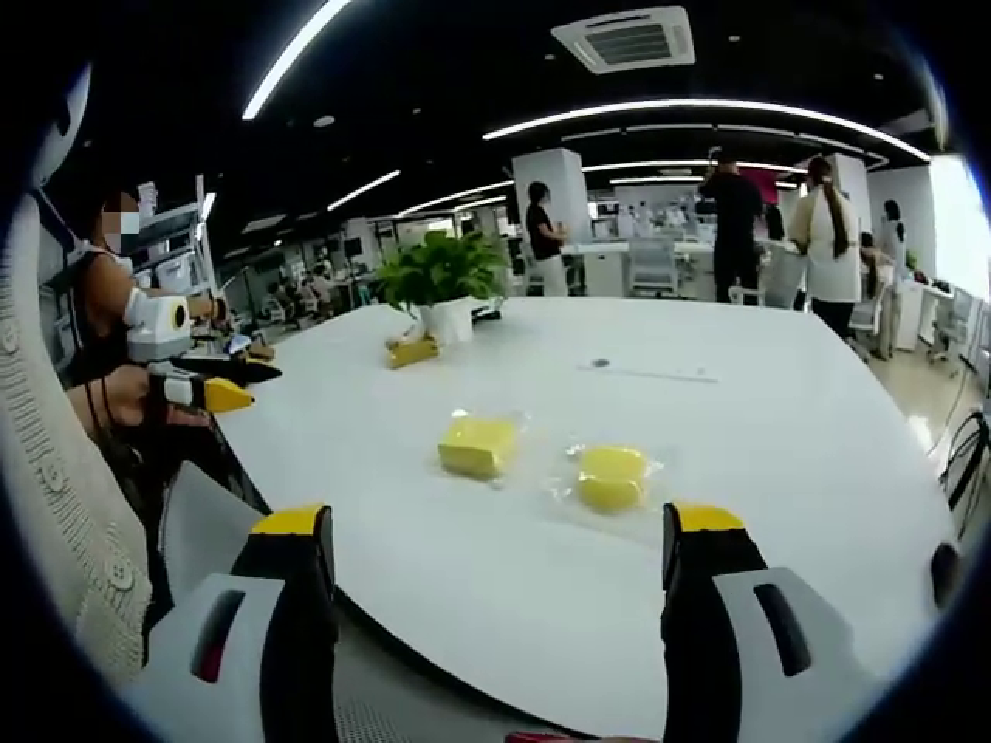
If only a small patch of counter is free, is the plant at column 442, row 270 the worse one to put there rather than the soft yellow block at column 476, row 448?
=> yes
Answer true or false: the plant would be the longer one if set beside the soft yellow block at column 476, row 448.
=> true
